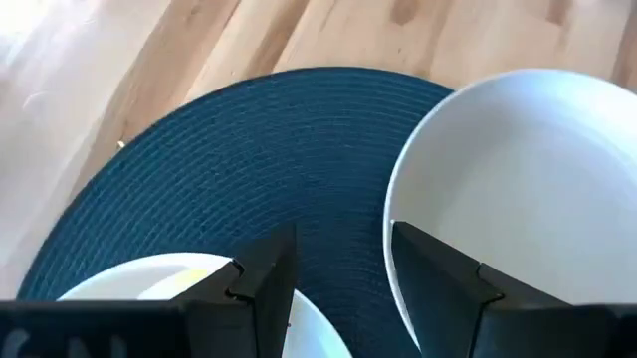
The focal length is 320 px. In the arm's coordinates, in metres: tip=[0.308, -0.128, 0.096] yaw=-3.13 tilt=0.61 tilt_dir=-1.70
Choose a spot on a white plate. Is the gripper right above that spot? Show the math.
White plate: at (514, 175)
Going straight down, the gripper lands at: (322, 250)
Error right in the picture ≈ 0.129 m
Error up in the picture ≈ 0.050 m
Picture right, in the arm's axes = (cos(yaw), sin(yaw)) = (cos(-3.13), sin(-3.13)) = (-1.000, -0.012)
Picture up, in the arm's axes = (-sin(yaw), cos(yaw)) = (0.012, -1.000)
Move = error right × picture right + error up × picture up = 0.129 × (-1.000, -0.012) + 0.050 × (0.012, -1.000) = (-0.128, -0.052) m
Goal = tip + move = (0.308, -0.128) + (-0.128, -0.052) = (0.180, -0.180) m
Distance to move = √((-0.128)² + (-0.052)²) = 0.138 m
Lined up (within 0.02 m)? 0.138 ≥ 0.02, so no
